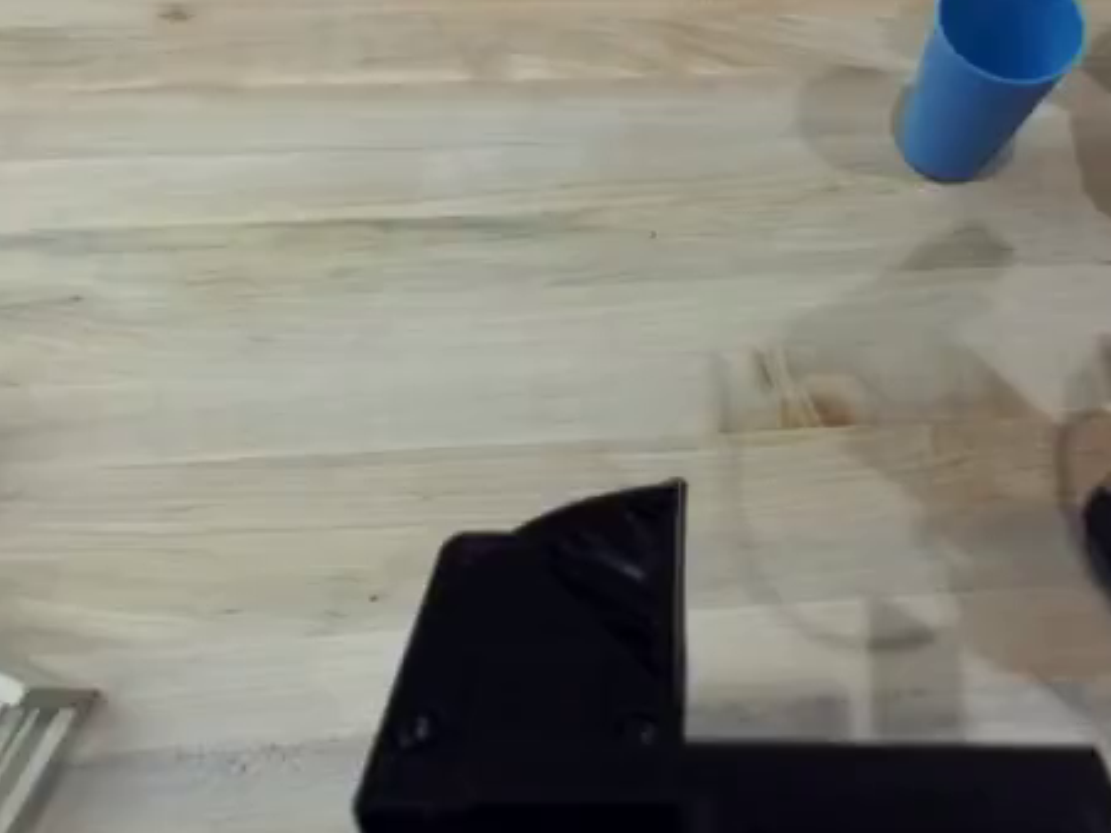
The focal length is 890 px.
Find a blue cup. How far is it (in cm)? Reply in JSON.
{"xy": [1006, 38], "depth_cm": 49.1}
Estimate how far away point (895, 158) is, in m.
0.539
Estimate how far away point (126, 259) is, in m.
0.492
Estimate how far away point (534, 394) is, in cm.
48.0
